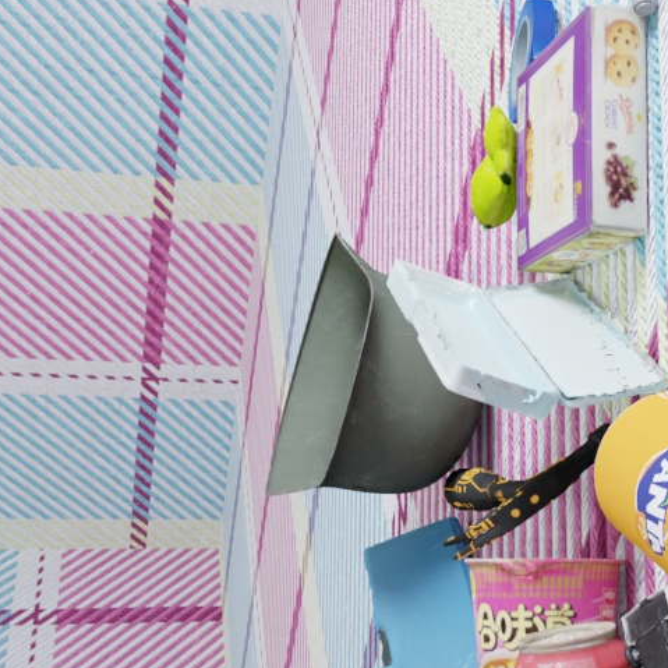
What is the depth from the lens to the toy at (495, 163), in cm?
94.1
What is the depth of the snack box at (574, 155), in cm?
83.8
